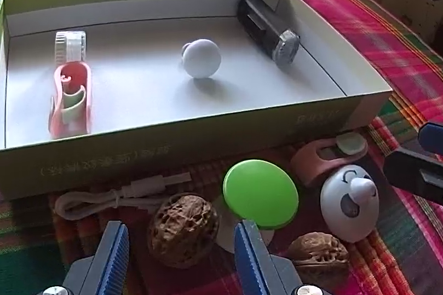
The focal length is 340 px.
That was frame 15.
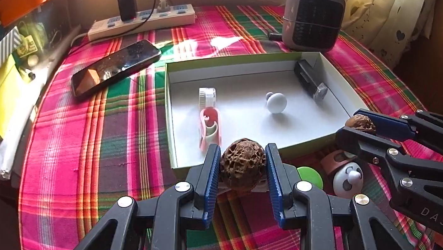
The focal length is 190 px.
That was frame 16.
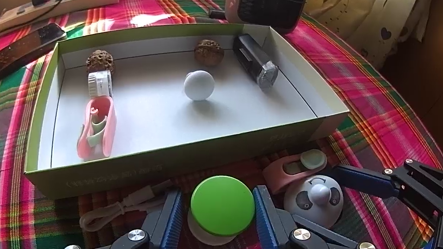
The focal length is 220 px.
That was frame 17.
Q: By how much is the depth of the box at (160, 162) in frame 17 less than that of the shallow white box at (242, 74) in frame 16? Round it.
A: 16 cm
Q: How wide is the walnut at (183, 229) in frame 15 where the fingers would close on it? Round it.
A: 3 cm
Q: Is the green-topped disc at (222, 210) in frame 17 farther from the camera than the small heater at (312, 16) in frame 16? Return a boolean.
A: false
